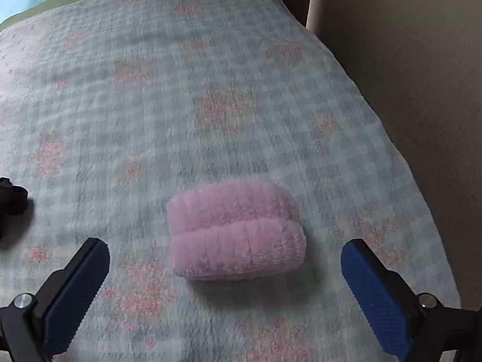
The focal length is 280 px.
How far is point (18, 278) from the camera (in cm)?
16.9
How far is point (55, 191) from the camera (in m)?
0.207
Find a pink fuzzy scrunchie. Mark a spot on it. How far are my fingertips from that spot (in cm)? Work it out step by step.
Where the fingertips would meet: at (226, 239), depth ≈ 12.9 cm
Pink fuzzy scrunchie: at (231, 229), depth ≈ 14.1 cm
Ahead = object depth - fingertip depth = 14.1 - 12.9 = 1.2 cm
Right of the fingertips ≈ 0.3 cm
Down from the fingertips ≈ -0.2 cm
Total distance = √(ahead² + right² + down²) = √(1.2² + 0.3² + (-0.2)²) = 1.3 cm
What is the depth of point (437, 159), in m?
0.307
